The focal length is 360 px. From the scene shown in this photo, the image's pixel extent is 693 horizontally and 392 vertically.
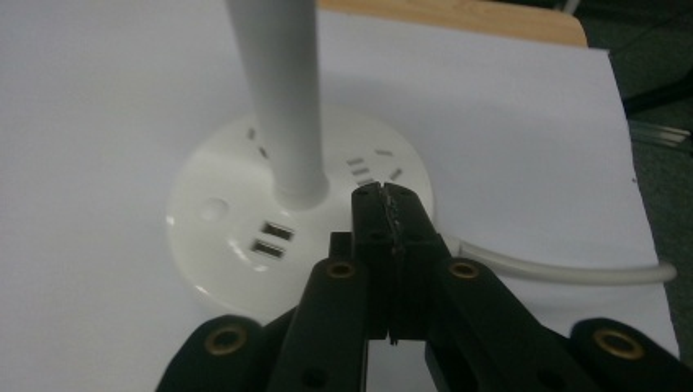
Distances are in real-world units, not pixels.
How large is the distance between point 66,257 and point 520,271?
0.211 m

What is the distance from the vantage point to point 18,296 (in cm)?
15.8

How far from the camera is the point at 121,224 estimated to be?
17.9cm

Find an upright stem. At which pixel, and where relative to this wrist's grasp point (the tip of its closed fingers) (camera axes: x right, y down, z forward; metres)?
(281,105), offset (-0.029, -0.034, -0.003)

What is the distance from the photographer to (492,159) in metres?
0.206

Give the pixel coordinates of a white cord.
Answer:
(564, 270)

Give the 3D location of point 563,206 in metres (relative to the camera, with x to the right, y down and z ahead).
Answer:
(0.115, 0.006, 0.187)

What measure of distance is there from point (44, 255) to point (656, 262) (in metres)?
0.293

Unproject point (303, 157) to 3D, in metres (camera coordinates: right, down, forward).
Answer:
(-0.016, -0.014, 0.130)

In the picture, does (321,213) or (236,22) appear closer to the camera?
(236,22)

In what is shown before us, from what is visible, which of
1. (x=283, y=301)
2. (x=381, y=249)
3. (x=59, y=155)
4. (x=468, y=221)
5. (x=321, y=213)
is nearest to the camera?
(x=381, y=249)

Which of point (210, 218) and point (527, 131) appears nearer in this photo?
point (210, 218)

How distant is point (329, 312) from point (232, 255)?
8.6 cm

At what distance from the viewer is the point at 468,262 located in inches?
3.05

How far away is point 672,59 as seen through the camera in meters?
1.267

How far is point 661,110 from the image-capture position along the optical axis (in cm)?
114.6

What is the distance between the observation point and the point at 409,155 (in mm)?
168

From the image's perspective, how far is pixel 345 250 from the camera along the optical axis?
9.0 centimetres

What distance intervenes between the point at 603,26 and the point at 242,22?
5.800 feet
